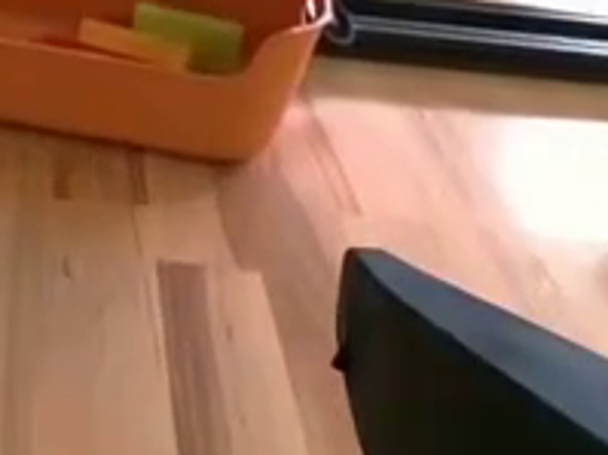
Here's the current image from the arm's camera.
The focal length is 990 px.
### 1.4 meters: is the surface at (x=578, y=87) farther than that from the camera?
no

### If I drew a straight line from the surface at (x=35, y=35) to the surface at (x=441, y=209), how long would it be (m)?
Approximately 0.239 meters.

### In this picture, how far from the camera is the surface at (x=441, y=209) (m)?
The depth is 0.504 meters.

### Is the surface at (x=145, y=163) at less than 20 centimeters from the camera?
no

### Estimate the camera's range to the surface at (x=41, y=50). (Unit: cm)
43.8 centimeters or so.

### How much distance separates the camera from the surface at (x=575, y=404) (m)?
The depth is 0.077 meters.

